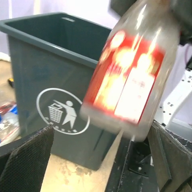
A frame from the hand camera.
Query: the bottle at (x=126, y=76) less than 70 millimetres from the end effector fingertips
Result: yes
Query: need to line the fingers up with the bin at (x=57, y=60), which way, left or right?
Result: left
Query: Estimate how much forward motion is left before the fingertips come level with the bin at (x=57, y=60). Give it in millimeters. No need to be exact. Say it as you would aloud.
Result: one hundred eighty-three millimetres
